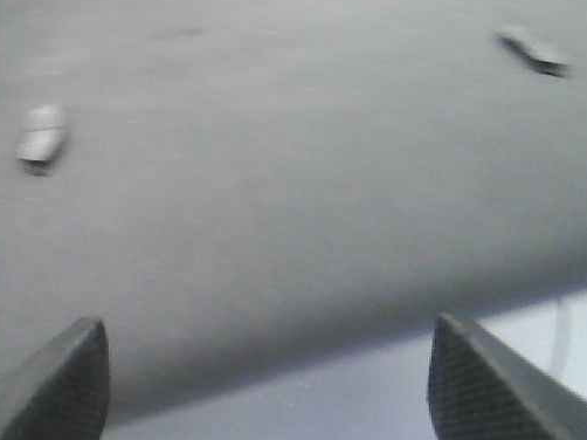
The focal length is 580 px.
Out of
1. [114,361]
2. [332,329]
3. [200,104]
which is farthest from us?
[200,104]

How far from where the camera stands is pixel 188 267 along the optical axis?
461 millimetres

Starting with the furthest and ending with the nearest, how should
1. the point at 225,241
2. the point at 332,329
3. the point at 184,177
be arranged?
the point at 184,177 → the point at 225,241 → the point at 332,329

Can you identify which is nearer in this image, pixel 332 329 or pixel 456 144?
pixel 332 329

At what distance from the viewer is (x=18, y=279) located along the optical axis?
453mm

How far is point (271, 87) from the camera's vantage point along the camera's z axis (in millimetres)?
655

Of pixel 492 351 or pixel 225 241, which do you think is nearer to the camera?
pixel 492 351

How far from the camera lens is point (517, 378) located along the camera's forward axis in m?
0.09

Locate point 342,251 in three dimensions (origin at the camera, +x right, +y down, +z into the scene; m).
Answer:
(0.040, 0.025, 0.475)

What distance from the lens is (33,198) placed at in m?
0.52

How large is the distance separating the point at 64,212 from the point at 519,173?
0.42 meters

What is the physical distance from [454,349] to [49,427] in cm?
7.0

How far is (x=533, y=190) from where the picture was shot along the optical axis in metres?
0.53

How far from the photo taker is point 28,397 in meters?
0.09

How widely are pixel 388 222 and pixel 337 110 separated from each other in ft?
0.57

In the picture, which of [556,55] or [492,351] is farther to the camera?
[556,55]

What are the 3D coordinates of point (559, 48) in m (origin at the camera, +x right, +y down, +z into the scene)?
(0.318, -0.206, 0.707)

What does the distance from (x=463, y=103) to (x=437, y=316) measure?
0.28 meters

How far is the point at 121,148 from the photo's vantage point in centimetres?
57.5

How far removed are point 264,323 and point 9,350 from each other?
18.1 centimetres

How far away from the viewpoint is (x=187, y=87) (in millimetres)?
658

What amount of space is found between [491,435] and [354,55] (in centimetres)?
65.5

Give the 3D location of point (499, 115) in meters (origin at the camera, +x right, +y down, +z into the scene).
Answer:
(0.214, -0.109, 0.608)
